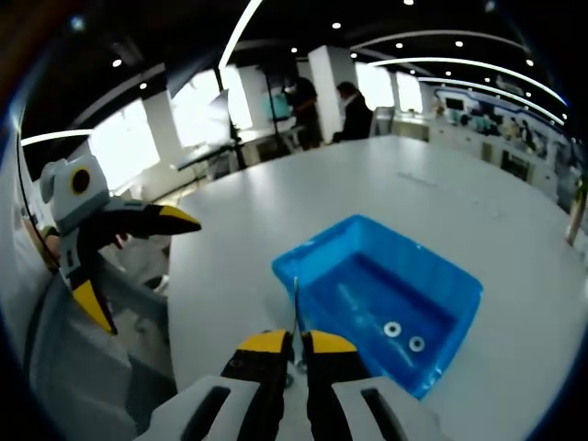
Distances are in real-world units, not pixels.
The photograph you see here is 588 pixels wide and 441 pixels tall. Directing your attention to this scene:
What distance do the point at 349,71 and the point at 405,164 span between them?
3.942m

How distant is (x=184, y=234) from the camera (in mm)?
384

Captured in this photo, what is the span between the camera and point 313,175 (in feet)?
1.744

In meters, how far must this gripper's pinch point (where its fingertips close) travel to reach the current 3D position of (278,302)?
0.091

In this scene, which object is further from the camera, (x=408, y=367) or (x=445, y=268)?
(x=445, y=268)

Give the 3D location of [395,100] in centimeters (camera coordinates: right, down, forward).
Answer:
(273.8, -372.2, 391.6)

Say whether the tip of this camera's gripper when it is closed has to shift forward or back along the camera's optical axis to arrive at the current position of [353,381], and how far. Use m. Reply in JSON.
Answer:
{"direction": "back", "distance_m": 0.073}

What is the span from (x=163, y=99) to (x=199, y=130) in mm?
1191

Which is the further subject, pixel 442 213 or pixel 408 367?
pixel 442 213

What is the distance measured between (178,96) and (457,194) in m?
4.605

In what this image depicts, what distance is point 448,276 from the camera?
0.138 m

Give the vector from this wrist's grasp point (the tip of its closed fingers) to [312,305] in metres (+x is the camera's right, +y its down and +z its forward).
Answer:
(0.010, -0.004, 0.028)

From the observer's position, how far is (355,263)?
0.764ft

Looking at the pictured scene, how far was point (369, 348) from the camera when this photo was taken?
0.478ft

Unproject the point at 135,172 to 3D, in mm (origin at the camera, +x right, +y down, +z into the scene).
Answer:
(-3536, -1392, 3047)

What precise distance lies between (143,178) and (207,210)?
434.8 cm

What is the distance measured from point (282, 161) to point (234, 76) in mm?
3993

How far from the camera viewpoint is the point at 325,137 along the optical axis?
12.555 ft

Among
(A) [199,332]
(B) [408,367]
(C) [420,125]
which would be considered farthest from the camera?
(C) [420,125]

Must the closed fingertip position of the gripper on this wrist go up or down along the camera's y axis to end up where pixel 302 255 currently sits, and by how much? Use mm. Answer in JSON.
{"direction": "up", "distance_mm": 41}

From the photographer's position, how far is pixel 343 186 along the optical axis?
43.8 cm

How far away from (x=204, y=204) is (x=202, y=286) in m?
0.327

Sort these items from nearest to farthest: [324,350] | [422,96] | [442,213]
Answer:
[324,350] < [442,213] < [422,96]

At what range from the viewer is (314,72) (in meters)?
3.017

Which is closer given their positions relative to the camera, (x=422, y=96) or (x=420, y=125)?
(x=420, y=125)

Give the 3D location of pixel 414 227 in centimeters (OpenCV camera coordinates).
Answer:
(19.3, -1.3, 27.6)

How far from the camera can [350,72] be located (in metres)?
2.822
